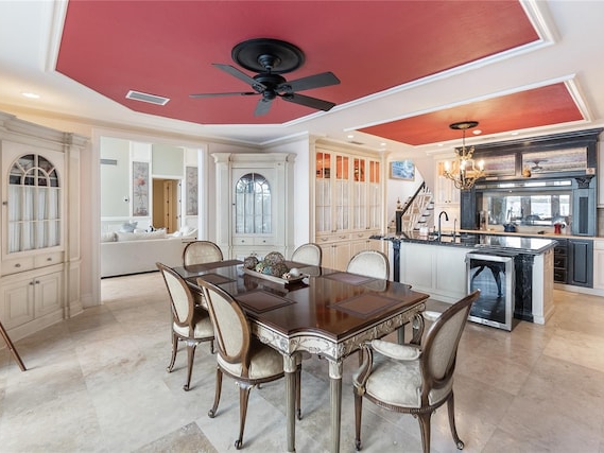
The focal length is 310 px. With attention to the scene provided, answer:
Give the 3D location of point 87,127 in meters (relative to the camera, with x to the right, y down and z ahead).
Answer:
(-2.92, -1.35, 4.44)

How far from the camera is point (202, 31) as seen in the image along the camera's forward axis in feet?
7.20

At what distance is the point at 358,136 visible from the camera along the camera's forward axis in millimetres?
5408

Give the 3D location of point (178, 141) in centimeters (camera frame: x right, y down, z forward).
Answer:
(-202, -140, 528)

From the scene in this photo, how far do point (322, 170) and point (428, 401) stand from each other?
4595mm

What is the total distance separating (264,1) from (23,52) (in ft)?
6.94

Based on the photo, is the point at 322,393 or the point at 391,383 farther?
the point at 322,393

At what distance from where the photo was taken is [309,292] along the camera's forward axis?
2326mm

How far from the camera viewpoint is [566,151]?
515cm

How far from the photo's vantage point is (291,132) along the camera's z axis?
525cm

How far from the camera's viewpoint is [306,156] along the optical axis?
543 centimetres

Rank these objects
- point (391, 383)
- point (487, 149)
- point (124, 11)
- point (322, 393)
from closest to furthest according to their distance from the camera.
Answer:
1. point (391, 383)
2. point (124, 11)
3. point (322, 393)
4. point (487, 149)

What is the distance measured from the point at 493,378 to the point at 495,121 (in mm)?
3582

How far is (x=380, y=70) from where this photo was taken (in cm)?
278

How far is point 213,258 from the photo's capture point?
3905mm

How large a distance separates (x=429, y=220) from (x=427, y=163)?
7.34 ft

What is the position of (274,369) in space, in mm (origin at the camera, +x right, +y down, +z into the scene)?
(-165, 878, 1936)

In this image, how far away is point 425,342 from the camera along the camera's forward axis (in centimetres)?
148

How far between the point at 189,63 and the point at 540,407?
376 centimetres

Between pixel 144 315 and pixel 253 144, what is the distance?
355cm

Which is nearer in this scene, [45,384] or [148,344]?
[45,384]

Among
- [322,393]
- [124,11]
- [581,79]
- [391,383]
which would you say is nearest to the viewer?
[391,383]

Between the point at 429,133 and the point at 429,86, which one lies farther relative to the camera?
the point at 429,133
